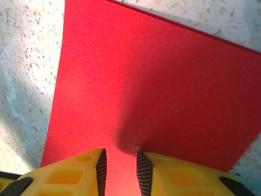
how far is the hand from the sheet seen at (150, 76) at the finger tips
approx. 4 centimeters
